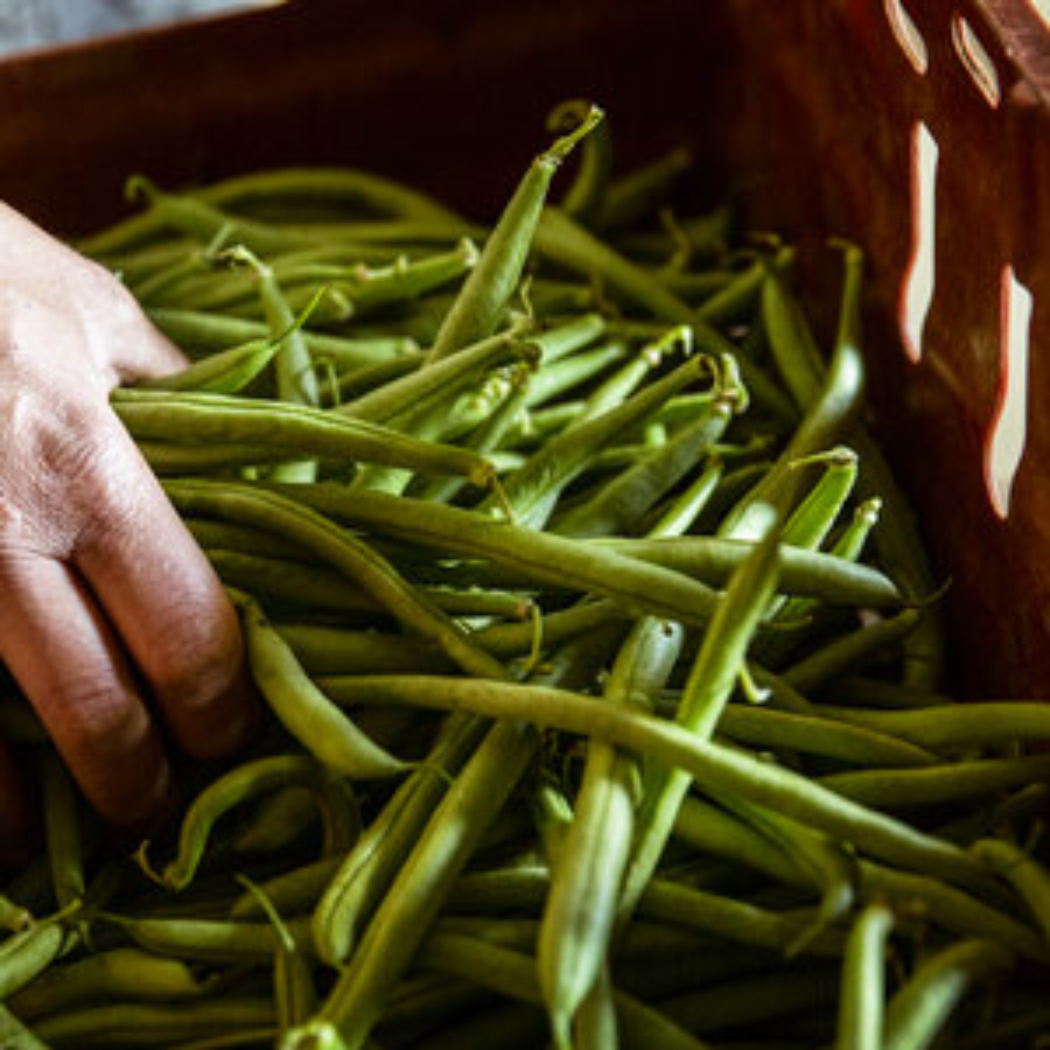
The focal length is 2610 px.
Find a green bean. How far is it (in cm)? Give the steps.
Location: (677, 754)
Opposite edges: (320, 684), (971, 866)
Span in the image = √((971 − 320)² + (866 − 684)²) = 676 px
Real span ≈ 12.5 cm
Distance from the camera = focal length × real span / span in the image = 2610 × 12.5 / 676 = 48.3 cm
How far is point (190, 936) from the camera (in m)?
0.504
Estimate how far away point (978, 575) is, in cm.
56.0
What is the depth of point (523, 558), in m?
0.526
